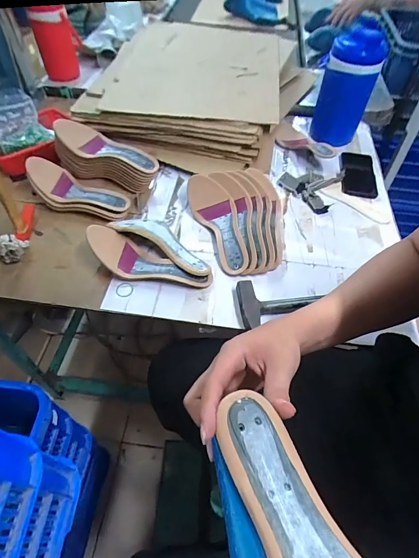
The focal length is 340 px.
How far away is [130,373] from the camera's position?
1317 millimetres

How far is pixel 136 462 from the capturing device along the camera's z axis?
112.0 centimetres

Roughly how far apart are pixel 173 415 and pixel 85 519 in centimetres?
68.4

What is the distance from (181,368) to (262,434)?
0.382 m

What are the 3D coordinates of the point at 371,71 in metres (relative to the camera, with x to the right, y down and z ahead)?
(0.384, -0.491, 0.798)

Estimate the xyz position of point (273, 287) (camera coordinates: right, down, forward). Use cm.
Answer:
(12.0, 1.5, 62.9)

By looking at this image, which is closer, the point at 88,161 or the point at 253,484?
the point at 253,484

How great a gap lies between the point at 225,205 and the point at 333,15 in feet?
4.058

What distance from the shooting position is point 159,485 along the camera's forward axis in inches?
43.65

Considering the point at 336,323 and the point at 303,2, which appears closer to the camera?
the point at 336,323

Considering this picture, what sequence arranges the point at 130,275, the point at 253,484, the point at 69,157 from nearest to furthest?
the point at 253,484, the point at 130,275, the point at 69,157

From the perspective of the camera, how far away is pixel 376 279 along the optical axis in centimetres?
42.1

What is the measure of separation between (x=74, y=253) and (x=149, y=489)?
841 mm

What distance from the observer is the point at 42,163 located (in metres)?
0.763

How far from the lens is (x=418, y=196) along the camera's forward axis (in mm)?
1434

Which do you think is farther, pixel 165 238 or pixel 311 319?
pixel 165 238

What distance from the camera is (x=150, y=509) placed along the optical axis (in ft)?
3.493

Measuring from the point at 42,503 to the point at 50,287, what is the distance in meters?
0.332

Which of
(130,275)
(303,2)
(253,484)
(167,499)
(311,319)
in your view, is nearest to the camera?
(253,484)

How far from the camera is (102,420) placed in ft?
3.869

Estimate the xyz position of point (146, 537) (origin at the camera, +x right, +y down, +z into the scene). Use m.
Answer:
(-0.194, 0.792, 1.032)

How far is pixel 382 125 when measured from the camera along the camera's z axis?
108.6 centimetres

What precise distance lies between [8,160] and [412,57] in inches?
49.91
